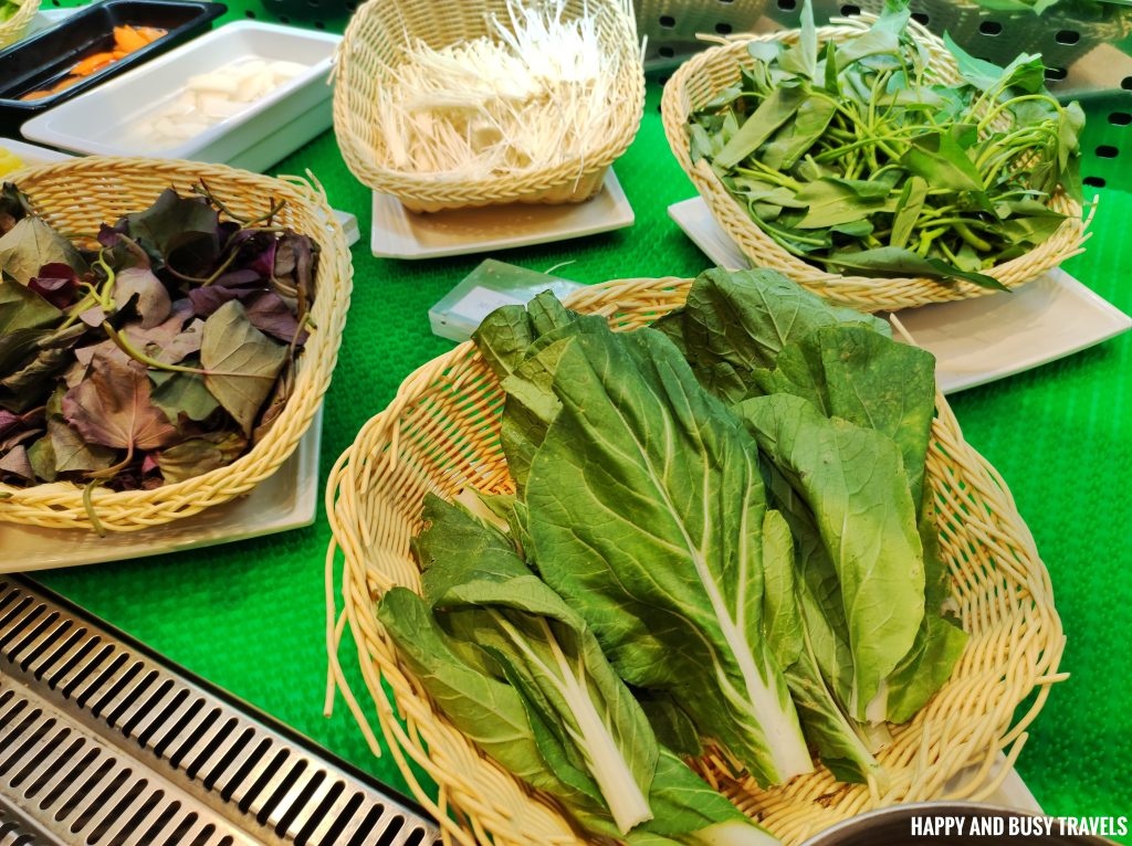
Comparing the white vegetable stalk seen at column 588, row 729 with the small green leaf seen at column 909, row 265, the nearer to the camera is the white vegetable stalk.
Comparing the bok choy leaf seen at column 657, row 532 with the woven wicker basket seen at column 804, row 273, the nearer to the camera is the bok choy leaf.
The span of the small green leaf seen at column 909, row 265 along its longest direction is 107 millimeters.
